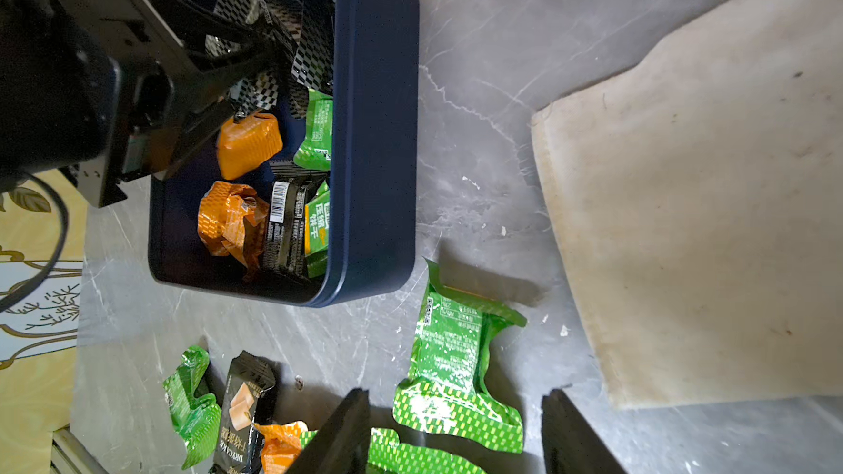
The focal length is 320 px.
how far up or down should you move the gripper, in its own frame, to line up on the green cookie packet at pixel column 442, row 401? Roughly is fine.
6 centimetres down
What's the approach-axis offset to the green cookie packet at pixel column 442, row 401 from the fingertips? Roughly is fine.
about 5 centimetres
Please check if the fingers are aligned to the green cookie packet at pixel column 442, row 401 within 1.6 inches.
no
